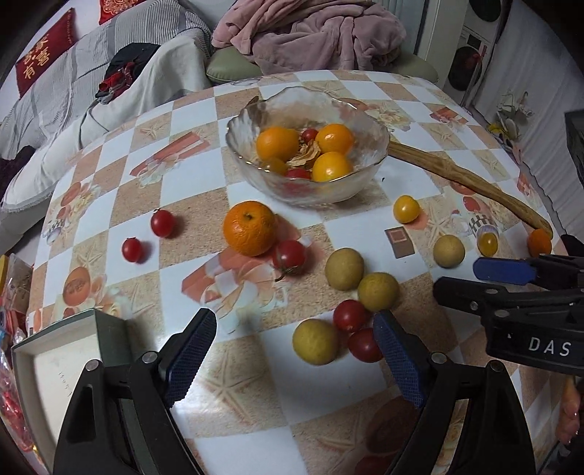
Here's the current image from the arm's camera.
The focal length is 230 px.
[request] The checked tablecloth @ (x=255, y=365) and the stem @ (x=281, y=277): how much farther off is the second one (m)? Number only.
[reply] 0.026
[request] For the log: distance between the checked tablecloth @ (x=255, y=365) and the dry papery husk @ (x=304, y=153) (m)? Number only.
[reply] 0.160
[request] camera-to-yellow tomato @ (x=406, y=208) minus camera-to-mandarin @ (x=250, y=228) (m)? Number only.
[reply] 0.022
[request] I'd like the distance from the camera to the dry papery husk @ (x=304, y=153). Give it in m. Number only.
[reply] 0.172
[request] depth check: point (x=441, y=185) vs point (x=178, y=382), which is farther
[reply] point (x=441, y=185)
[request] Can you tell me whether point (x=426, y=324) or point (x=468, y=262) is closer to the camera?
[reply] point (x=426, y=324)
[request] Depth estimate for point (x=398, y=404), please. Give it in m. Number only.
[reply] 0.109
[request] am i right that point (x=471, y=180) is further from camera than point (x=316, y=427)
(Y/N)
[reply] Y.
